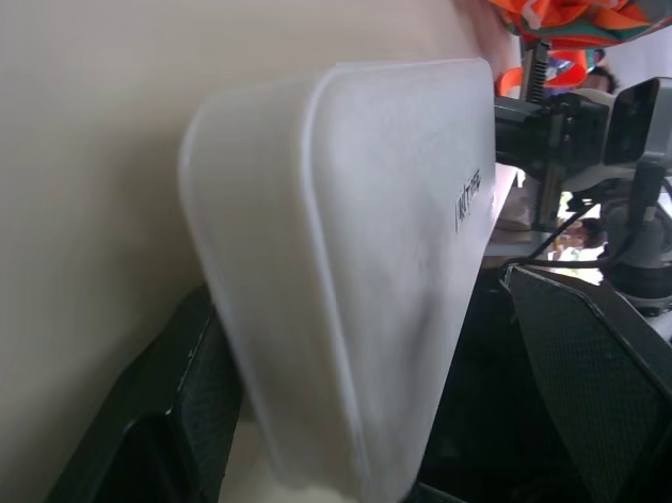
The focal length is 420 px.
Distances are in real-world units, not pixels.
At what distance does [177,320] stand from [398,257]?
41 millimetres

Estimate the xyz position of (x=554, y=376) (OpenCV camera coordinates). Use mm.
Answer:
(41, 24, 78)

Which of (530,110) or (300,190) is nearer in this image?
(300,190)

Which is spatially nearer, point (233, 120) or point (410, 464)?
point (233, 120)

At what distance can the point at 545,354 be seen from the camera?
0.081 meters

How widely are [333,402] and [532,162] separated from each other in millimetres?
264

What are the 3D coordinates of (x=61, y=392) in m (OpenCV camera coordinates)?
(-0.045, 0.023, 0.068)

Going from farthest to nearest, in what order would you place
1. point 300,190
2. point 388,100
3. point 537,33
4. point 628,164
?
point 537,33, point 628,164, point 388,100, point 300,190

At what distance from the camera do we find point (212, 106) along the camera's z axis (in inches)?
2.56

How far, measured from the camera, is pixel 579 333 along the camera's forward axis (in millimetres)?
71

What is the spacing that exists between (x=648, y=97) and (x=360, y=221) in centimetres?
23.5

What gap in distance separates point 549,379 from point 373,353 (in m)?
0.037

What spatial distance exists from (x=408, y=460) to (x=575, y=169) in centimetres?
25.0

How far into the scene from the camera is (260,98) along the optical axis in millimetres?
62

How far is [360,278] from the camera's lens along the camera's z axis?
0.209 ft

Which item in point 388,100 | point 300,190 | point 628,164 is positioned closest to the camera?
point 300,190

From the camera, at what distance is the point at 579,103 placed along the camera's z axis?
26.3cm

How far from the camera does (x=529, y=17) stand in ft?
1.085

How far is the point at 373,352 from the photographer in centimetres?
6.9

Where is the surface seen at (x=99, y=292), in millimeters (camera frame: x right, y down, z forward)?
(-41, 7, 72)

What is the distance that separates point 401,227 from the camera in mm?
81

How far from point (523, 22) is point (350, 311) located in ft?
1.226
